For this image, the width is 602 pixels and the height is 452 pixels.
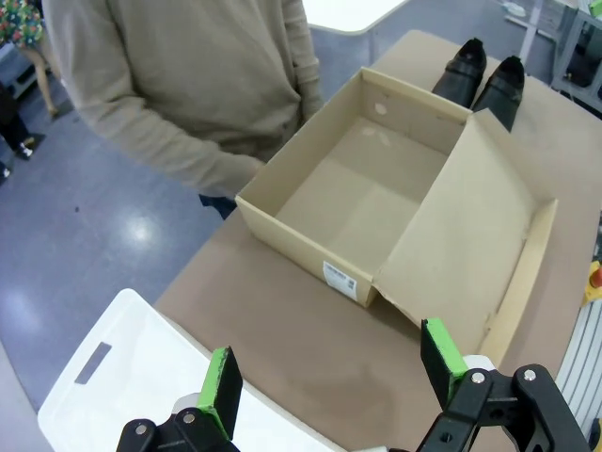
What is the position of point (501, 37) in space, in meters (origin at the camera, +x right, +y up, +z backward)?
(1.657, 1.600, -2.150)

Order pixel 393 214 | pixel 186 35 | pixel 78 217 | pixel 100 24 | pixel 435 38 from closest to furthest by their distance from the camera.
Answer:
pixel 100 24 < pixel 186 35 < pixel 393 214 < pixel 435 38 < pixel 78 217

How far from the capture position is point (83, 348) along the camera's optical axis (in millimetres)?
358

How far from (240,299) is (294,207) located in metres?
0.176

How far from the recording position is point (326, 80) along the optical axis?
6.540 ft

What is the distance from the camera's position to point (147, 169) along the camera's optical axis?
1956 mm

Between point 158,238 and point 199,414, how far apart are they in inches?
70.47

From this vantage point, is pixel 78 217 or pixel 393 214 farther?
pixel 78 217

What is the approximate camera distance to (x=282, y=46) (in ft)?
1.902

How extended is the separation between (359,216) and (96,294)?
166.4 cm

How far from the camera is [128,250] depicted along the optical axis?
1.716 meters

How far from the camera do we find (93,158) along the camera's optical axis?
2.103 meters

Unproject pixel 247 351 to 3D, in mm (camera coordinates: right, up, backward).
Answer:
(-78, -175, -473)

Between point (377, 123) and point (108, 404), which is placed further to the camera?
point (377, 123)

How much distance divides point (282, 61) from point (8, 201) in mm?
2818

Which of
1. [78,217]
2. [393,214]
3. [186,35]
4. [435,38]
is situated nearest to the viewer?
[186,35]

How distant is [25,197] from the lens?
2.065 meters

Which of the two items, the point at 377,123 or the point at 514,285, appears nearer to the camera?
the point at 514,285

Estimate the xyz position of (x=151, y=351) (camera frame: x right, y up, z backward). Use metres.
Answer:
(-0.227, -0.183, -0.463)

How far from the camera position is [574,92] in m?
1.677

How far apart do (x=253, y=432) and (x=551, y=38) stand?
3.529 m

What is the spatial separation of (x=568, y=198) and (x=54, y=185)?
2.825 m

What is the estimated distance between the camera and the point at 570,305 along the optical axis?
1.412 ft
